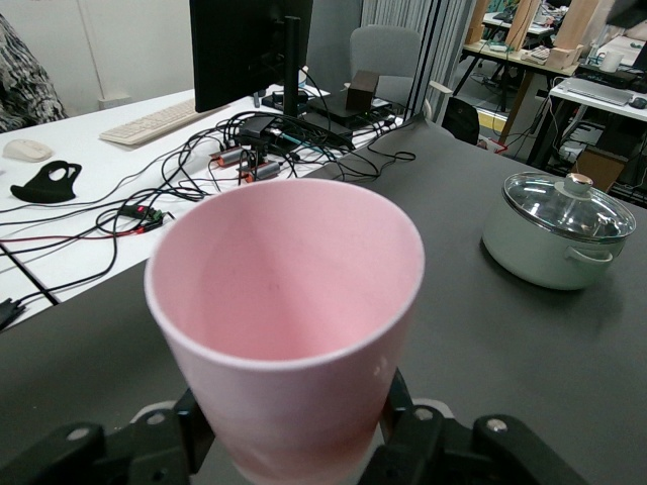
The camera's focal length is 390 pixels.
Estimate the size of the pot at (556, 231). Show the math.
Physical size ≈ 21.9 cm
Edges: (532, 281), (584, 176)
Apparent size = √((584 - 532)² + (281 - 176)²) = 117 px
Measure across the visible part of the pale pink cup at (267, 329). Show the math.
Physical size ≈ 8.8 cm
Edges: (231, 457), (310, 179)
Apparent size = √((310 - 231)² + (457 - 179)²) = 289 px
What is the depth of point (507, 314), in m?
0.693
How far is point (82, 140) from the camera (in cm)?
104.5
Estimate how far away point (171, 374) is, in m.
0.543
